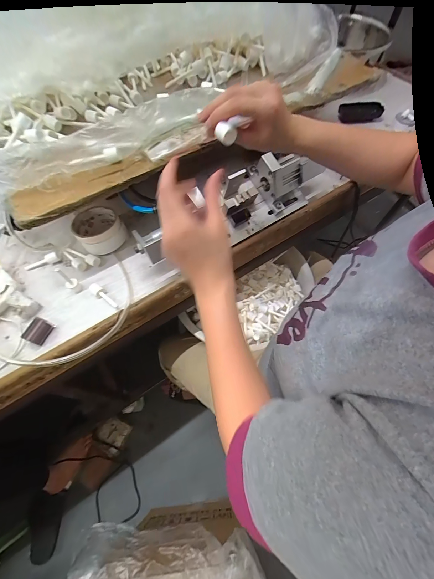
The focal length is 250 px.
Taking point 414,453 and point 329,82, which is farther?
point 329,82

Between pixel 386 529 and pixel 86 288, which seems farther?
pixel 86 288

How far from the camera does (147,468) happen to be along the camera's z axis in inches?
35.27

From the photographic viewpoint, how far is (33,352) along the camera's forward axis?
1.340ft

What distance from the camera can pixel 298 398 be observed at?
0.241m

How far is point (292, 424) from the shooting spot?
18.2 cm

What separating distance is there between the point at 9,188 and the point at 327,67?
1.955 ft

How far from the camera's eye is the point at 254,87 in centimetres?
28.8

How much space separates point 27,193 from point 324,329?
1.450 feet

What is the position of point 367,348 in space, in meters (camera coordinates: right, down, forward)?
(0.100, 0.039, 0.169)

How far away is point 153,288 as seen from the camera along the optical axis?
1.503 feet

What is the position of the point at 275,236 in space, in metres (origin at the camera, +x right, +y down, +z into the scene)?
(0.121, -0.110, 0.526)

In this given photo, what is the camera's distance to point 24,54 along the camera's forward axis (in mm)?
370

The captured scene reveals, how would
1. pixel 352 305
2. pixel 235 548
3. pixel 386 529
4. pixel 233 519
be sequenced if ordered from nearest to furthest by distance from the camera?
pixel 386 529 → pixel 352 305 → pixel 235 548 → pixel 233 519

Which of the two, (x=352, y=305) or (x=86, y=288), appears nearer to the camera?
(x=352, y=305)

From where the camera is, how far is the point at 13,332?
0.425m

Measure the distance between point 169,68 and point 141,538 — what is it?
40.50 inches

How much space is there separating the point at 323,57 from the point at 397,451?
642 mm

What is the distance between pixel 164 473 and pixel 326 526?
951 mm

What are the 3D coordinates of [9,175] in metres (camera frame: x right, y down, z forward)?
(-0.289, -0.159, 0.354)

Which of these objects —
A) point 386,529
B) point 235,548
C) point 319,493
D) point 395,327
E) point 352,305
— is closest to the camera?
point 386,529

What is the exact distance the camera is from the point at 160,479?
879mm

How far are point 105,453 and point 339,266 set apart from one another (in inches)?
40.10
